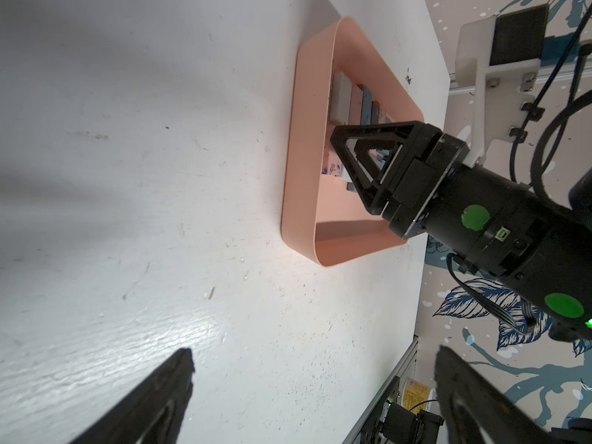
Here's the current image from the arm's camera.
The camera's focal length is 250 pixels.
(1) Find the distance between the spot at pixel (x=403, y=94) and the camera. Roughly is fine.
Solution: 30 cm
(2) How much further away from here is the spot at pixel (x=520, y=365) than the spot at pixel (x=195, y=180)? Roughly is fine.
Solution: 44 cm
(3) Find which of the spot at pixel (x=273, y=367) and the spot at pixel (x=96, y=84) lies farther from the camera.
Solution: the spot at pixel (x=273, y=367)
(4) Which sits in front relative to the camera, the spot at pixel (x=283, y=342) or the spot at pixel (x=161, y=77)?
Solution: the spot at pixel (x=161, y=77)
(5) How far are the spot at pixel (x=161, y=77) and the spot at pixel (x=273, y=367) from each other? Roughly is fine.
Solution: 23 cm
